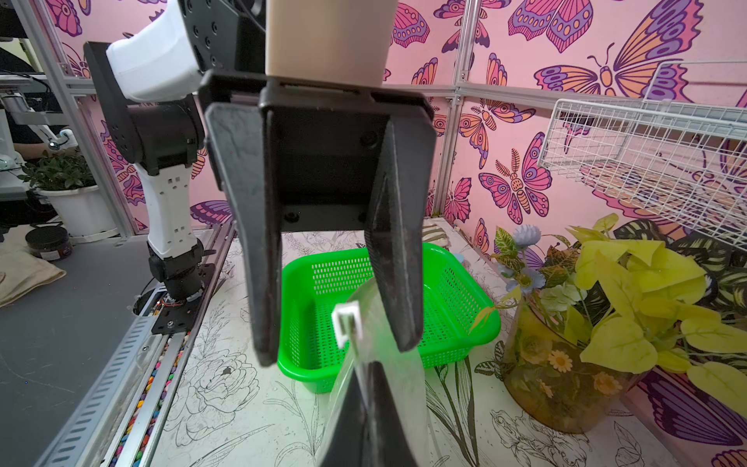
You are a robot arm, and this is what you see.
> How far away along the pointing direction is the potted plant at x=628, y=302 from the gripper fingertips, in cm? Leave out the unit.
14.0
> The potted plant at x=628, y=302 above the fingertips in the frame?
yes
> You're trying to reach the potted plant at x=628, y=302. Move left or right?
right
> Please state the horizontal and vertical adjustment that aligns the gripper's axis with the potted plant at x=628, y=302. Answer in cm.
right by 25.6, then down by 8.8
